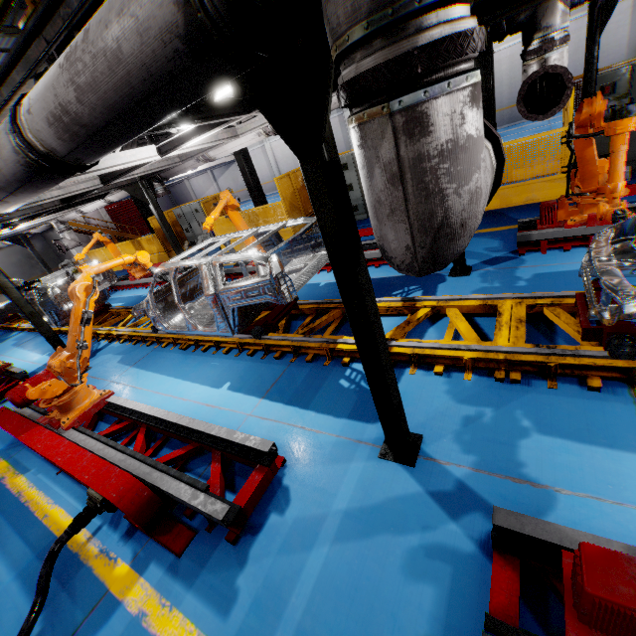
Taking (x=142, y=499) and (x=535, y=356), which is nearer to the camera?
(x=142, y=499)

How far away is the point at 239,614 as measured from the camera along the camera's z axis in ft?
8.02

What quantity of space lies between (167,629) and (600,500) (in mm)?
3467

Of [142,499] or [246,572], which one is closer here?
[246,572]

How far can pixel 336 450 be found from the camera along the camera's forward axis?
344 centimetres

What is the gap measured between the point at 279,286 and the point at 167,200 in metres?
39.1

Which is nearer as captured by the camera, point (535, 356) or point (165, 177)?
point (535, 356)

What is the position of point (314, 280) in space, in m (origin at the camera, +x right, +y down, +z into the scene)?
(-0.09, -0.92, 7.86)

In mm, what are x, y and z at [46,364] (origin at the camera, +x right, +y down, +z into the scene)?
(-7512, 1277, 8789)

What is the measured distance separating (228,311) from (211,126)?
2652 millimetres

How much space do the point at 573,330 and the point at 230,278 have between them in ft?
29.3

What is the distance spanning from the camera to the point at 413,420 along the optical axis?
136 inches

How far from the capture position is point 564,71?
381 centimetres

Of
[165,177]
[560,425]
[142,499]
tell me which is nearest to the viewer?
[560,425]

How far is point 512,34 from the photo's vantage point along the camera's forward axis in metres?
4.18

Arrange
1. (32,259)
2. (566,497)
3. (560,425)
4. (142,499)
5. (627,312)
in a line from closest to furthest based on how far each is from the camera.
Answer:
(566,497) → (627,312) → (560,425) → (142,499) → (32,259)

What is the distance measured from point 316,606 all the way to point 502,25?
6.56m

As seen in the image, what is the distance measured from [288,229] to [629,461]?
10708 millimetres

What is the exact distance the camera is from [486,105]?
7.87 m

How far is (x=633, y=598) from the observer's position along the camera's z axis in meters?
1.40

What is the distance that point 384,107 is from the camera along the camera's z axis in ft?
3.58

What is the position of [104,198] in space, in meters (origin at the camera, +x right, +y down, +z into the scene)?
(-6.79, -3.81, 10.12)

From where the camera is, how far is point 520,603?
6.65ft
